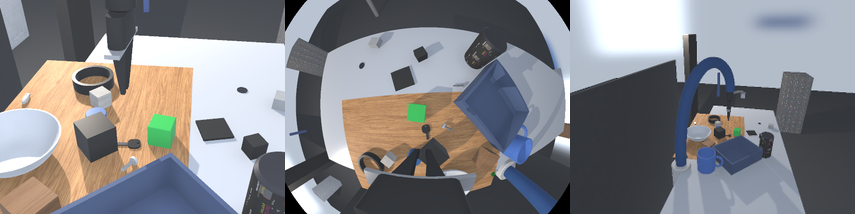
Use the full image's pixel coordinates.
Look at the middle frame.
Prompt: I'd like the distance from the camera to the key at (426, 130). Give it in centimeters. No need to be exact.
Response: 26 cm.

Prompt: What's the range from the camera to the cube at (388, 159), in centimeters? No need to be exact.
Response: 23 cm.

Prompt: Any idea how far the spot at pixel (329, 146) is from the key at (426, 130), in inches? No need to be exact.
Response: 17 in.

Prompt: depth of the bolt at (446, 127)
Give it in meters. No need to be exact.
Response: 0.25 m.

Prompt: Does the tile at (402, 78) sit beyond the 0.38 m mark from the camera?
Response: No.

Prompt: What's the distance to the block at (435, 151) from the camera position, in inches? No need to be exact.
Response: 8 in.

